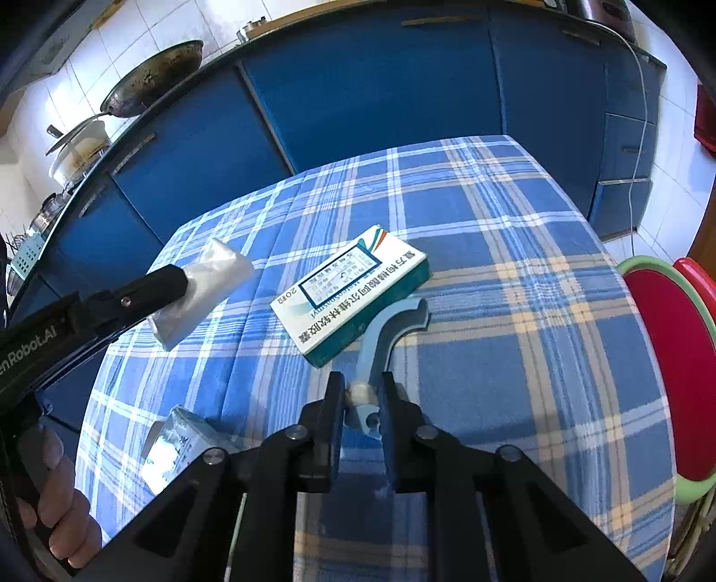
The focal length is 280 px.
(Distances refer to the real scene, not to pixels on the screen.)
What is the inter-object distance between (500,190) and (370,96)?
13.88 inches

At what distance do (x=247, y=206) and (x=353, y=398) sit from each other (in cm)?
31.6

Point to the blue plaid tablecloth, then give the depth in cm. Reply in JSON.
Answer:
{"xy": [515, 251], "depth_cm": 15.6}

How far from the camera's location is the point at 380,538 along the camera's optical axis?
9.0cm

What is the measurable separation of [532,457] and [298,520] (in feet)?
0.37

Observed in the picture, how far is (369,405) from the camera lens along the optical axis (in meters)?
0.12

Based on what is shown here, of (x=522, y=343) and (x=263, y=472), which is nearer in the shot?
(x=263, y=472)

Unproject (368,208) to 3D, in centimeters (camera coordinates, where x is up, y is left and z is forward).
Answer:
(9.1, -0.8, 23.2)

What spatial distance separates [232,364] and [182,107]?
1.661ft

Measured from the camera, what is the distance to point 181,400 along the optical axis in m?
0.17

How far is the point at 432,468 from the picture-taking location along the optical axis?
0.218 feet

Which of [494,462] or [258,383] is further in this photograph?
[258,383]

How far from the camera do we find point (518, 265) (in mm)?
150

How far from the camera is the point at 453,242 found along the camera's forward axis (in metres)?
0.18

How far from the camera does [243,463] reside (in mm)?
69

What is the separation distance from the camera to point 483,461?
0.07 metres

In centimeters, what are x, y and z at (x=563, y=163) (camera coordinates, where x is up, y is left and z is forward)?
(38.7, -53.6, 49.3)

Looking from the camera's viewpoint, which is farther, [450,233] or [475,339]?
[450,233]
